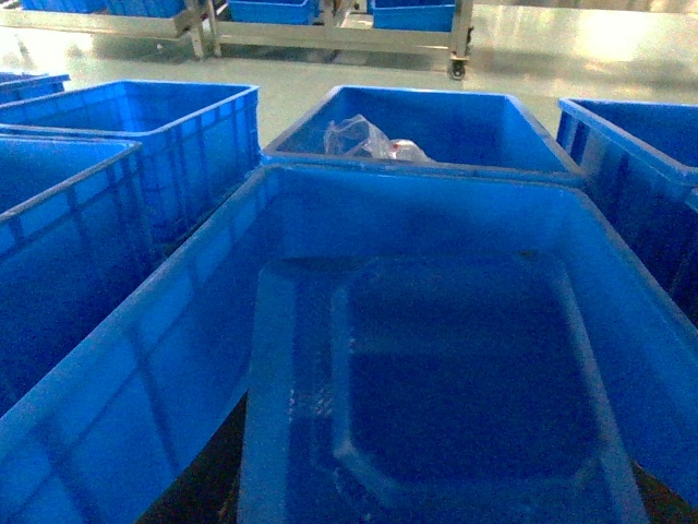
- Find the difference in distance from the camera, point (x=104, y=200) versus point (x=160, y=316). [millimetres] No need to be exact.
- 196 millimeters behind.
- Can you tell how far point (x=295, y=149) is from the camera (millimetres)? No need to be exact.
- It's roughly 574 millimeters from the lens.
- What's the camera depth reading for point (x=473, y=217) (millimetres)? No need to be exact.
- 468 millimeters or so.
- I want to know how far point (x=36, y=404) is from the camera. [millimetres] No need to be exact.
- I'd estimate 185 millimeters.
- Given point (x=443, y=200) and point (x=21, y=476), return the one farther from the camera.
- It's point (x=443, y=200).
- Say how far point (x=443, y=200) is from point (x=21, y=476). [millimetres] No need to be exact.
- My estimate is 398 millimeters.
